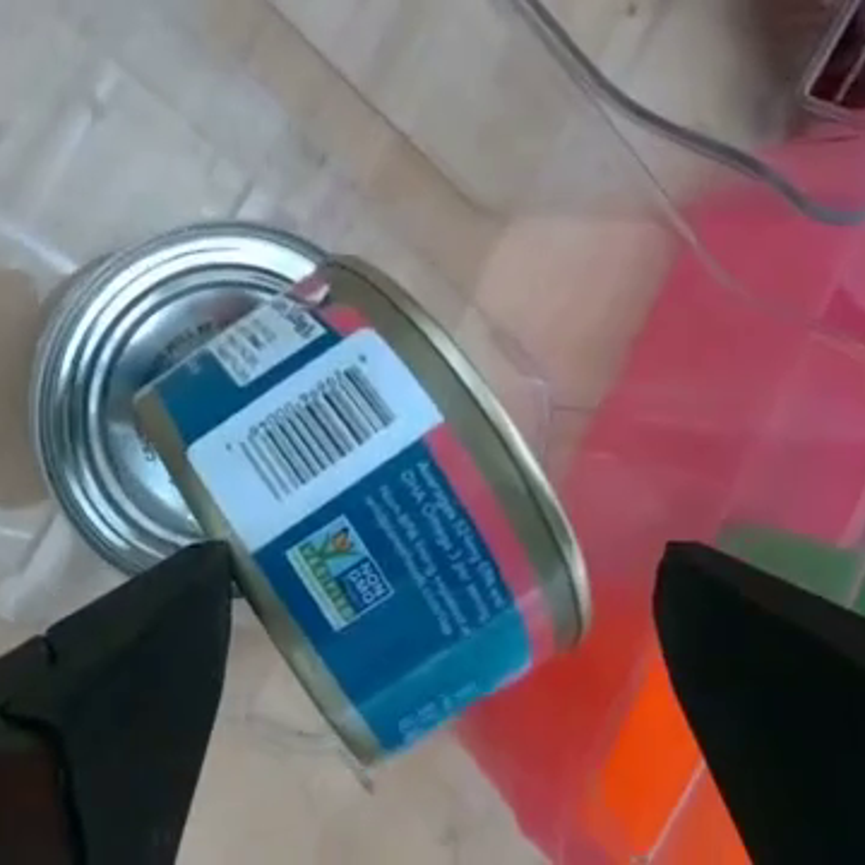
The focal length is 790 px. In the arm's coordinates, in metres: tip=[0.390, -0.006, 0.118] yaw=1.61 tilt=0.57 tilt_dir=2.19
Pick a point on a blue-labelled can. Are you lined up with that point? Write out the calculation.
Blue-labelled can: pixel (366, 534)
Going straight down, the gripper lands at: (438, 570)
Gap right in the picture ≈ -0.010 m
Gap up in the picture ≈ 0.005 m
Picture right, in the arm's axes = (cos(yaw), sin(yaw)) = (cos(1.61), sin(1.61)) = (-0.039, 0.999)
Picture up, in the arm's axes = (-sin(yaw), cos(yaw)) = (-0.999, -0.039)
Move = gap right × picture right + gap up × picture up = -0.010 × (-0.039, 0.999) + 0.005 × (-0.999, -0.039) = (-0.005, -0.010) m
Goal = tip + move = (0.390, -0.006) + (-0.005, -0.010) = (0.385, -0.016) m
Distance to move = √((-0.005)² + (-0.010)²) = 0.011 m
Lined up (within 0.02 m)? 0.011 < 0.02, so yes
